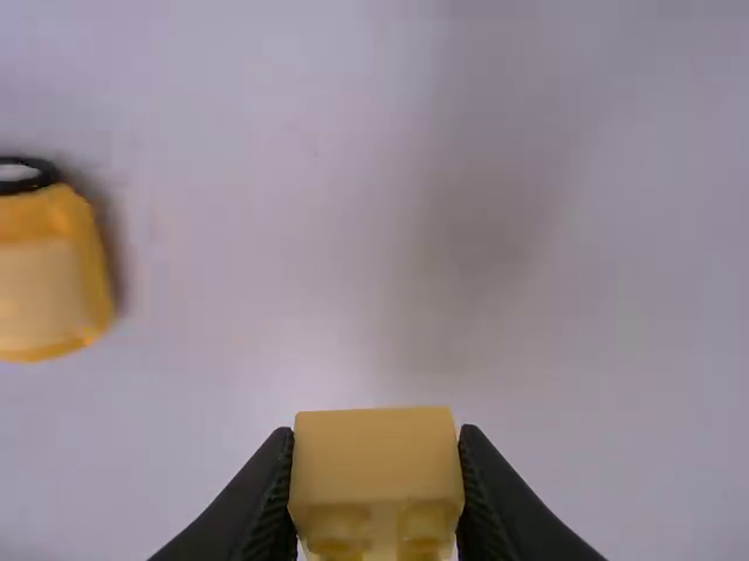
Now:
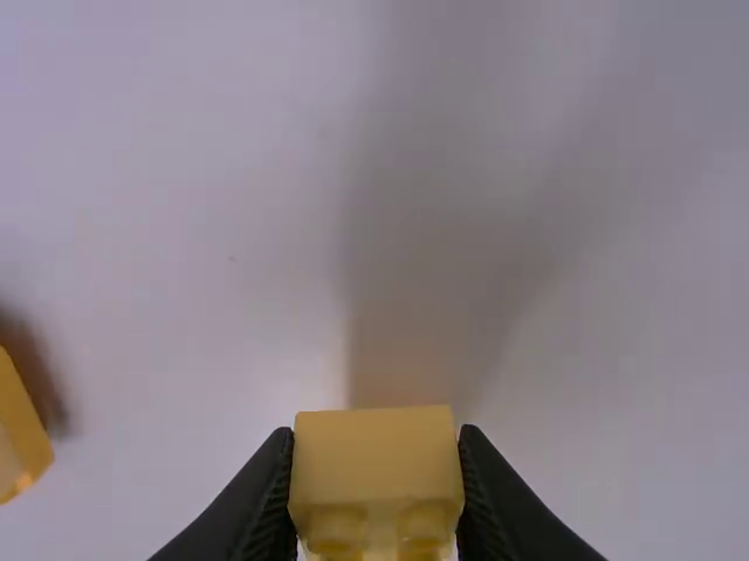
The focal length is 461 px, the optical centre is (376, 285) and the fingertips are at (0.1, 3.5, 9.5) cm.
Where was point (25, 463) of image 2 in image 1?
[91, 315]
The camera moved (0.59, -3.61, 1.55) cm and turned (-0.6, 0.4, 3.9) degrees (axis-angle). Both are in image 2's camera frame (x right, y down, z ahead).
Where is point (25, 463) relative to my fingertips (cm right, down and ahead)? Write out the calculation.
Same point in image 1: (91, 315)
Lens distortion: small
With the camera's turn undone = (91, 315) rotated by (0.6, -0.4, -3.9) degrees = (89, 330)
Shift in y = 330 − 463 = -133 px
Pixels from centre = 330 − 285 = 45 px
Depth = (focal length × move down − pixels from centre × move ahead) ÷ shift = (461 × (-3.61) − 45 × 1.55) ÷ (-133) = (-1664.21 − 69.75) ÷ (-133) = -1733.96 ÷ (-133) = 13.0 cm
Right of the camera = (x − centre x) × depth ÷ focal length = (25 − 376) × 13.0 ÷ 461 = -9.9 cm
Down from the camera = (y − centre y) × depth ÷ focal length = (463 − 285) × 13.0 ÷ 461 = 5.0 cm
Offset = (right, down, depth) − fingertips = (-9.9, 5.0, 13.0) − (0.1, 3.5, 9.5) = (-10.0, 1.5, 3.5) cm
Would the fingertips close on that exact spot? no
